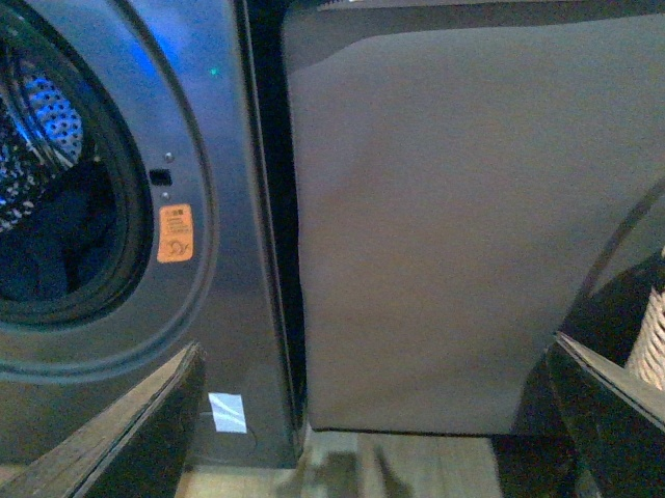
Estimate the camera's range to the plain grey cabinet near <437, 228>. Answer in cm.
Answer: 31.7 cm, roughly.
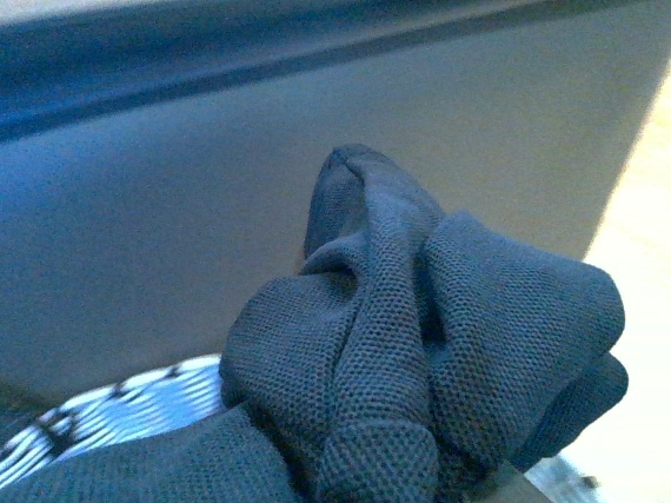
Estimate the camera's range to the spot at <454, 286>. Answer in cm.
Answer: 7.2 cm, roughly.
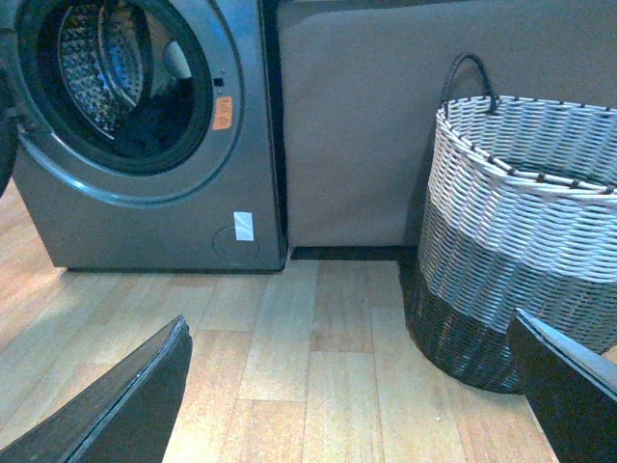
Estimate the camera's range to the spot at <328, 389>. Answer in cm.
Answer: 70.4 cm, roughly.
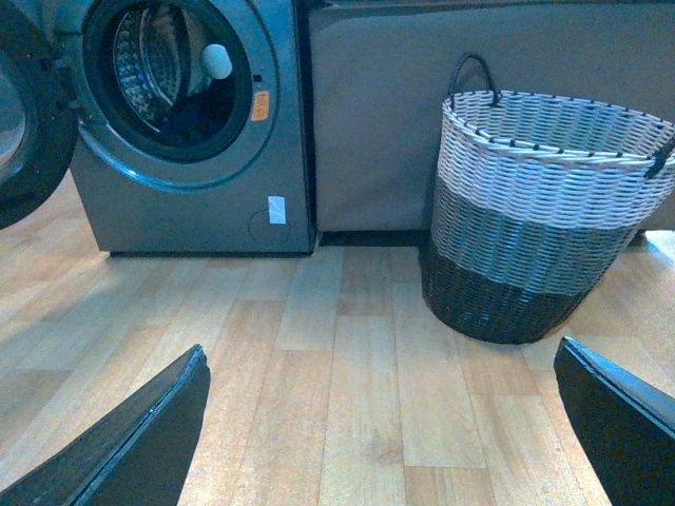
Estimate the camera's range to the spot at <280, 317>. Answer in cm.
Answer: 94.3 cm, roughly.
